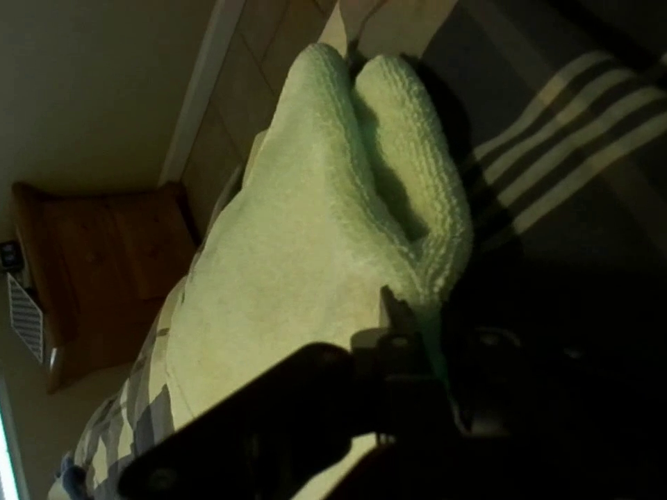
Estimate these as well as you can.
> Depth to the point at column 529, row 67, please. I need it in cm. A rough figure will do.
19
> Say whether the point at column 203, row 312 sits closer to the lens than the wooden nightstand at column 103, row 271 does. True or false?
true
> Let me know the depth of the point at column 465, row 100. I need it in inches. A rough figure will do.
8
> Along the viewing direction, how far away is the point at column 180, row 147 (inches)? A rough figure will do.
89
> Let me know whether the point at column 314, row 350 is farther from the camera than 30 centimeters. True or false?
false
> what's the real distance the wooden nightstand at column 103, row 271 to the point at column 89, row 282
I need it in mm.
77
